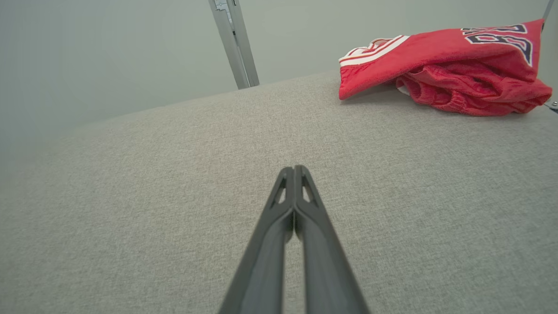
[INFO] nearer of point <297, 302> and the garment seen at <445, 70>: point <297, 302>
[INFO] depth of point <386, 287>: 5.8 inches
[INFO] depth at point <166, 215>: 8.7 inches
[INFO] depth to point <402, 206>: 7.2 inches
